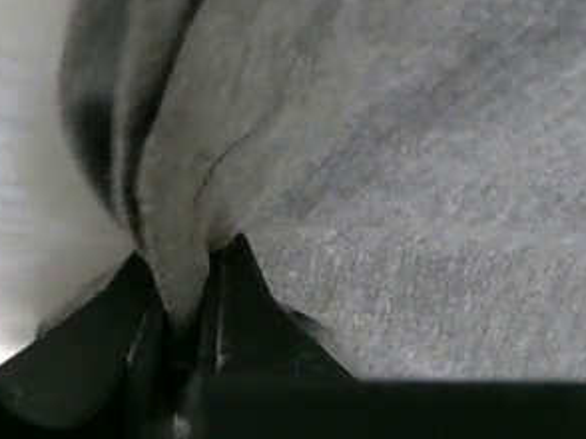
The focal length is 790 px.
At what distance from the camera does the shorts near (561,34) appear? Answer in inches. 4.7
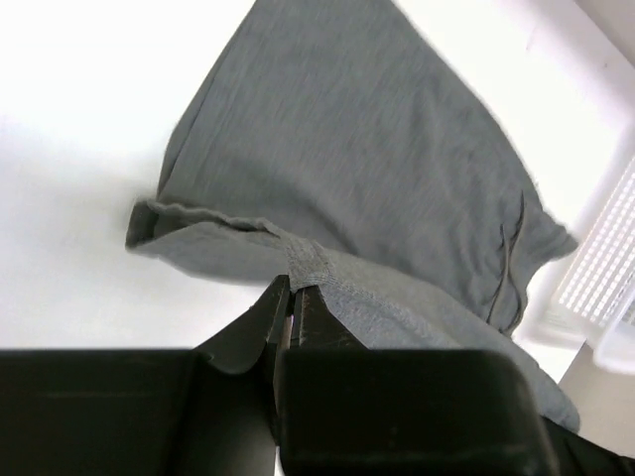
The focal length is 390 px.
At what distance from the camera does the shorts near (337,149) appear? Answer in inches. 14.1
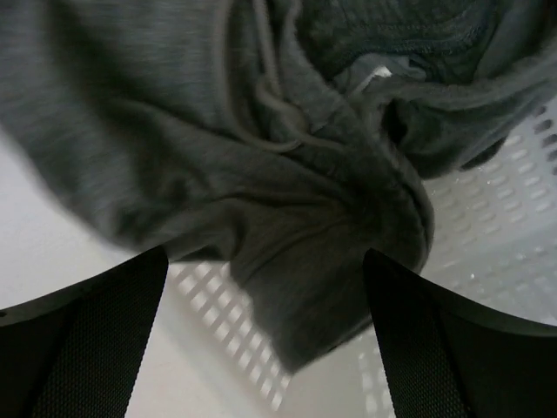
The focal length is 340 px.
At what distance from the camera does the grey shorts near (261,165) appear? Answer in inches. 6.6
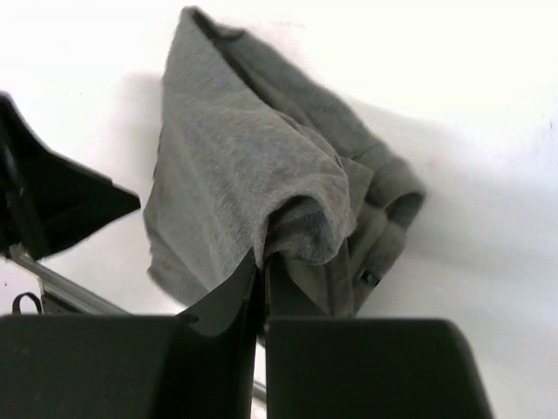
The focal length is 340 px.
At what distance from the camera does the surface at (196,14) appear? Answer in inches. 10.9
